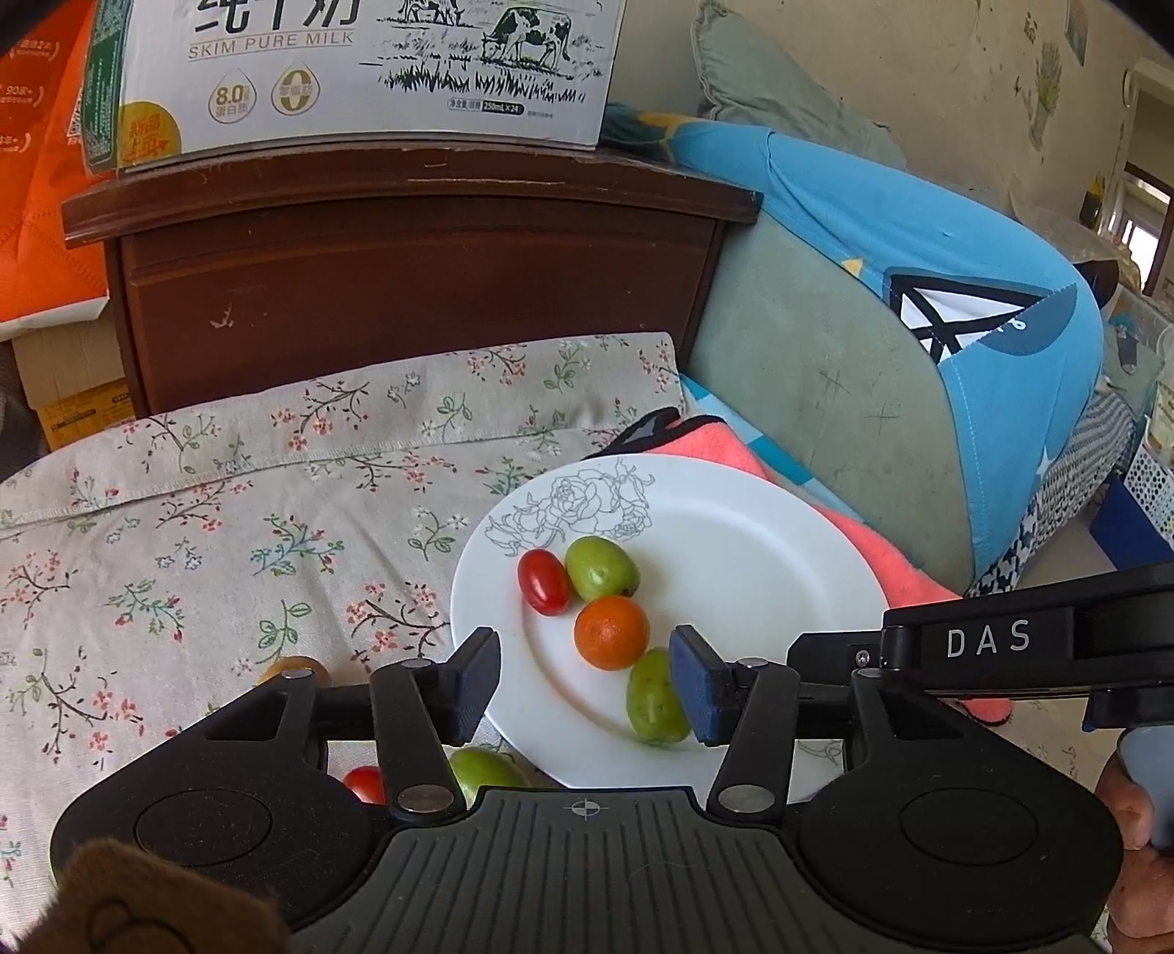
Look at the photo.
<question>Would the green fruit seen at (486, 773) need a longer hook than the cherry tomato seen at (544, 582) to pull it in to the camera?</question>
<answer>no</answer>
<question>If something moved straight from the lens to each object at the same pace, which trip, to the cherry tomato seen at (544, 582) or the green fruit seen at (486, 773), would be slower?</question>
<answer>the cherry tomato</answer>
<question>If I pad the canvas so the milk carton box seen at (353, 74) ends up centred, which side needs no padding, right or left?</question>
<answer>right</answer>
